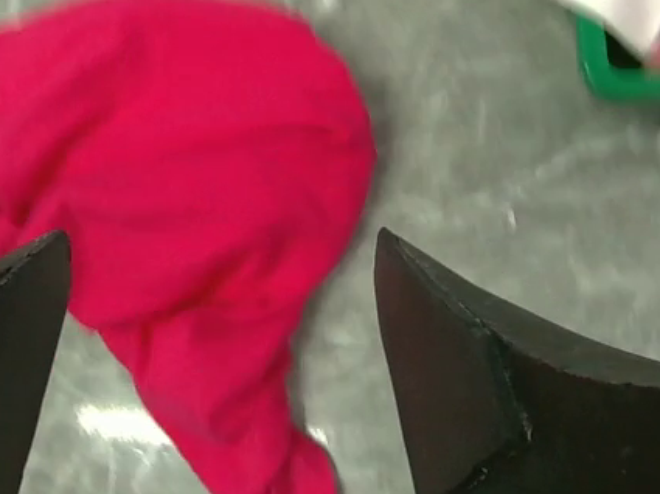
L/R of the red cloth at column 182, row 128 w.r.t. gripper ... Left
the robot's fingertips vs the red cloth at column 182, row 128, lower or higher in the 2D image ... Lower
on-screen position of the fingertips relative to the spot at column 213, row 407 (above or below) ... Above
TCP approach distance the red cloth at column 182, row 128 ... 18.8cm
